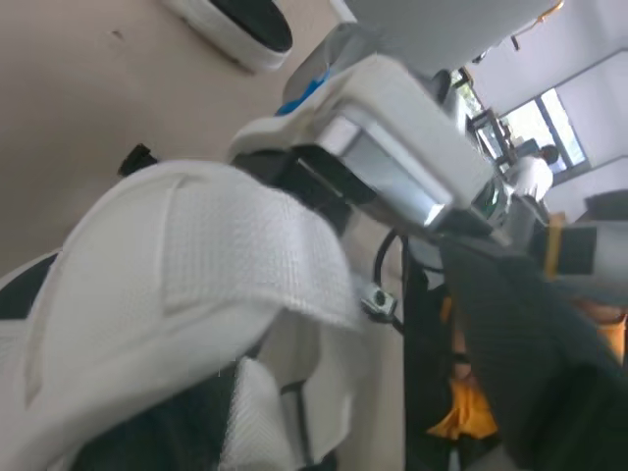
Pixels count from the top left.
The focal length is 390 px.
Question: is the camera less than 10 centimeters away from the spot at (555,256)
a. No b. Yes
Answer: a

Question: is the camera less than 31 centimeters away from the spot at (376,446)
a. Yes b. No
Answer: a

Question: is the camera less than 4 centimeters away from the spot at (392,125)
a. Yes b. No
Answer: b

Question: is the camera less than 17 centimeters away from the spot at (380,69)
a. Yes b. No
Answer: a

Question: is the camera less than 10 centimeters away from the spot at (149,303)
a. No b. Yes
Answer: b

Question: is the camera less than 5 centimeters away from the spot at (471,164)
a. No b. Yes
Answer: a

